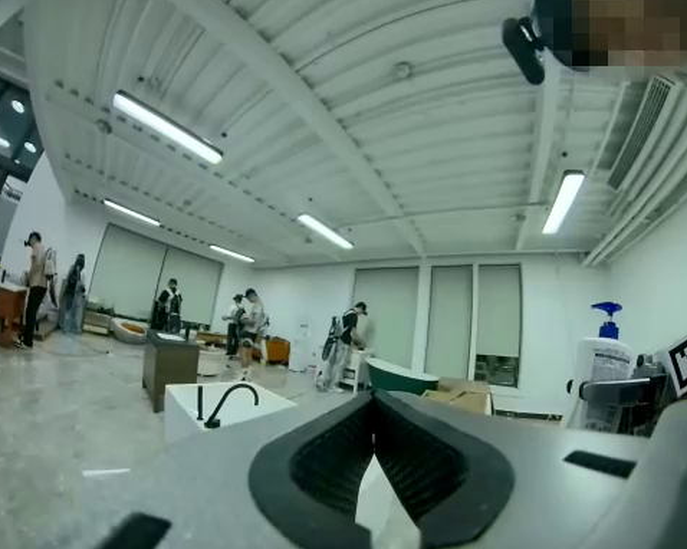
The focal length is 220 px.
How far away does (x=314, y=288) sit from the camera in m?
5.36

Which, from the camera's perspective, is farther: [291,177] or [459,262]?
[459,262]

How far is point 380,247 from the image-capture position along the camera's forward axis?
436.5cm

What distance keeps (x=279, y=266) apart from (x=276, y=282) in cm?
47.0

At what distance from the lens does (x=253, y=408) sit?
5.011 ft

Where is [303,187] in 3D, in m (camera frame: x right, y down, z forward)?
(-0.537, -1.162, 2.803)

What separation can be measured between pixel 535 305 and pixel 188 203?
632.7 cm

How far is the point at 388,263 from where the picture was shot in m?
4.48

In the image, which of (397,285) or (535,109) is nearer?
(535,109)

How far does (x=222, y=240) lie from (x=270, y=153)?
149.88 inches

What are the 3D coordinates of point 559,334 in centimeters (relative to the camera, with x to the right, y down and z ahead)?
(344.9, 93.7, 244.8)

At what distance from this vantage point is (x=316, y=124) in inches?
61.92

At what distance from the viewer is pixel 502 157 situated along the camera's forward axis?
1638 millimetres

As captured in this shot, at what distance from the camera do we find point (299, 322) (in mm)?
5246

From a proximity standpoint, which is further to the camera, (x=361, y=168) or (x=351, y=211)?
(x=351, y=211)

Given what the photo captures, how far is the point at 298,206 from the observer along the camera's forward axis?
330.3cm

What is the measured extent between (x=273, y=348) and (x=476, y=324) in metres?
4.39

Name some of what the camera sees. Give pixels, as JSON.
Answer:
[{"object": "bottle", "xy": [602, 374]}]
